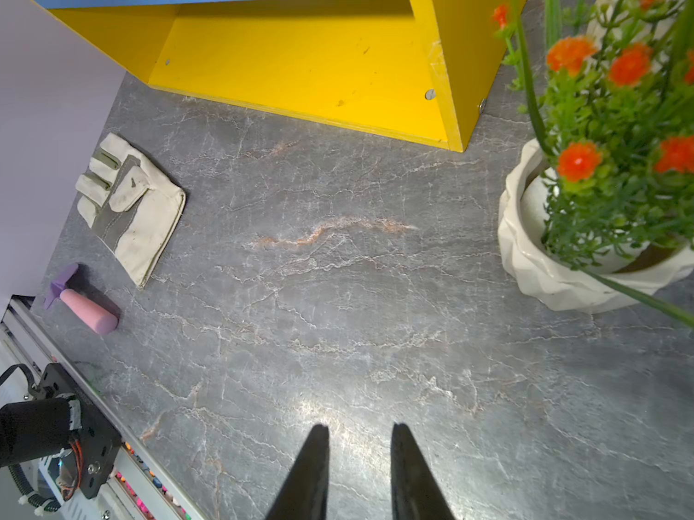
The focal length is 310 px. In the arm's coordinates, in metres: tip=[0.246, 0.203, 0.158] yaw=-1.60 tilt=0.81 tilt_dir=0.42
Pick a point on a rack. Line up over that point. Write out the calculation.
Rack: pixel (294, 57)
Going straight down, the gripper lands at: (442, 393)
Error right in the picture ~ -0.137 m
Error up in the picture ~ 0.319 m
Picture right, in the arm's axes = (cos(yaw), sin(yaw)) = (cos(-1.60), sin(-1.60)) = (-0.029, -1.000)
Picture up, in the arm's axes = (-sin(yaw), cos(yaw)) = (1.000, -0.029)
Move = error right * picture right + error up * picture up = -0.137 * (-0.029, -1.000) + 0.319 * (1.000, -0.029) = (0.323, 0.128) m
Goal = tip + move = (0.246, 0.203) + (0.323, 0.128) = (0.569, 0.331) m
Length of the move = sqrt(0.323**2 + 0.128**2) = 0.347 m
Lined up to begin with (within 0.02 m)? 0.347 >= 0.02, so no
